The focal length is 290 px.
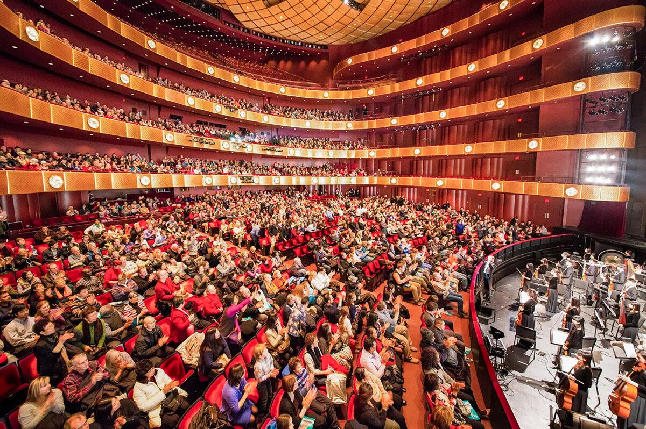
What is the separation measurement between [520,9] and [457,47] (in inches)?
181

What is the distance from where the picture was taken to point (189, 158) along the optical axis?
18.6 metres

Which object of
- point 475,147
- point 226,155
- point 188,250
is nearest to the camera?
point 188,250

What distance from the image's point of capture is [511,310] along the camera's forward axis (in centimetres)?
722

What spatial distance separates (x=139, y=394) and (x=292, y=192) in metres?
20.8

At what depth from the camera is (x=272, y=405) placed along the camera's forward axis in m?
2.98

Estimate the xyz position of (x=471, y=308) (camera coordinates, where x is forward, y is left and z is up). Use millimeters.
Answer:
(5414, -2781, -1755)

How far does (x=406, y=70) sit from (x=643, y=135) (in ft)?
47.5

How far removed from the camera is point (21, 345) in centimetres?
343

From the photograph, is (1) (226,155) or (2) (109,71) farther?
(1) (226,155)

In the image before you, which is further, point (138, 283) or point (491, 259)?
point (491, 259)

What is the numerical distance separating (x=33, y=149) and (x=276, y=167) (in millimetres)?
13787

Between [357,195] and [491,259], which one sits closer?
[491,259]

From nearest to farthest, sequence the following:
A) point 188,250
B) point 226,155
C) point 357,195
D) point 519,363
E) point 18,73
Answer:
point 519,363 → point 188,250 → point 18,73 → point 226,155 → point 357,195

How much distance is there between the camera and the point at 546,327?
6523 millimetres

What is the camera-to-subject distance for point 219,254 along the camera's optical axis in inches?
284

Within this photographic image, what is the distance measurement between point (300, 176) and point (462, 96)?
41.1 feet

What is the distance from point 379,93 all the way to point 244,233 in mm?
16454

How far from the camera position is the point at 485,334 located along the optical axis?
19.4 ft

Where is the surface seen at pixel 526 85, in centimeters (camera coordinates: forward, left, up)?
(1562, -1096, 695)

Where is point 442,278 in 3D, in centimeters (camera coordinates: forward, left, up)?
(721, -298, -159)

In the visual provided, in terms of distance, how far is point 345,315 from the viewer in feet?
14.8

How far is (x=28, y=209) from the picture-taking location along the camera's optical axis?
412 inches
